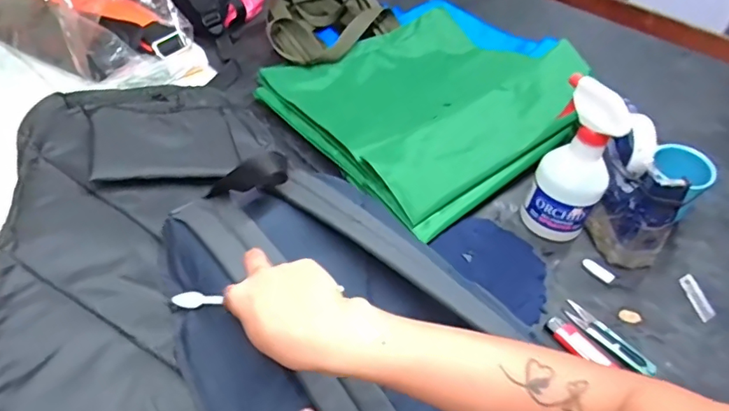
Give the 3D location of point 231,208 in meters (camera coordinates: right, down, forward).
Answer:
(-0.134, 0.003, 0.510)

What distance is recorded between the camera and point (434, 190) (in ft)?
2.044

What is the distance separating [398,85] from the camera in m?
0.804

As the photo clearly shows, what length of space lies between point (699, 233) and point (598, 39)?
589 millimetres

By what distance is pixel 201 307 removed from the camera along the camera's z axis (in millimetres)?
457

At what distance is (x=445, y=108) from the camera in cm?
74.8

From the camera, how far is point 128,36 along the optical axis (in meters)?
0.707

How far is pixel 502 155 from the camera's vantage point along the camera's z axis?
673 mm

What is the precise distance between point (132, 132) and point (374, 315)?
0.369 metres

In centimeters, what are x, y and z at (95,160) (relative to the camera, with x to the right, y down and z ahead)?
(-27.7, -4.6, 51.6)

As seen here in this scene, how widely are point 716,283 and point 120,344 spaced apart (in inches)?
25.39

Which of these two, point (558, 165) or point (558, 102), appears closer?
point (558, 165)

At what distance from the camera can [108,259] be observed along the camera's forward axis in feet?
1.555

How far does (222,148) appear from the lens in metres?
0.591

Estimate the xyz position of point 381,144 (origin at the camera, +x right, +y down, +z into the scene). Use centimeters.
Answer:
(2.2, -7.7, 64.8)

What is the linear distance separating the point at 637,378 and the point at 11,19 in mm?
857

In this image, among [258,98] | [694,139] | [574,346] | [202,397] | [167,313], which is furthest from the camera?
[694,139]

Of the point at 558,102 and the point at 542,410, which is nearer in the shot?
the point at 542,410

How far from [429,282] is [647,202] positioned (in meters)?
0.275

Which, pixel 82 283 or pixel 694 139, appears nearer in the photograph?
pixel 82 283

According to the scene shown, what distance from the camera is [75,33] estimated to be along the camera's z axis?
620mm

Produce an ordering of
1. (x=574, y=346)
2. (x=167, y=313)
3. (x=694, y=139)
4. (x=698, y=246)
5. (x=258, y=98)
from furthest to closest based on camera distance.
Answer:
1. (x=694, y=139)
2. (x=258, y=98)
3. (x=698, y=246)
4. (x=574, y=346)
5. (x=167, y=313)

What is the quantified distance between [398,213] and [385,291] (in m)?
0.125
